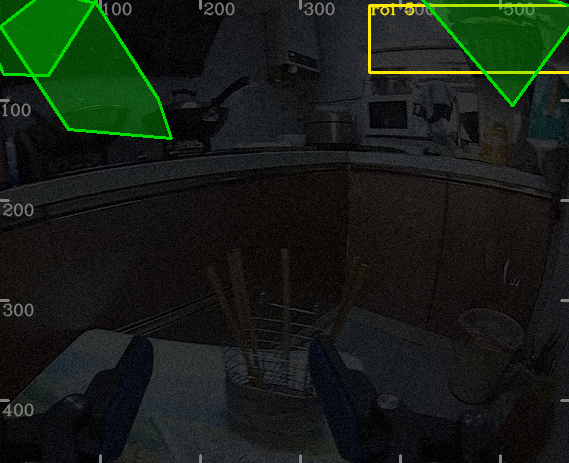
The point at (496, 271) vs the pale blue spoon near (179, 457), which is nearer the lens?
pale blue spoon near (179, 457)
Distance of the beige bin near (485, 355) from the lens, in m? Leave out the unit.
0.821
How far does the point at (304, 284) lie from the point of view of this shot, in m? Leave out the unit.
1.226
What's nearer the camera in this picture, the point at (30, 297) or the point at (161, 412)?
point at (161, 412)
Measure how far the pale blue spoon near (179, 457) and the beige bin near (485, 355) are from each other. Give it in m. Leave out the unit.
0.963
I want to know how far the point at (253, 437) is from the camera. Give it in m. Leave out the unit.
0.362
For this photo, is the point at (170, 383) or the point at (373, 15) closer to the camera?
point at (170, 383)
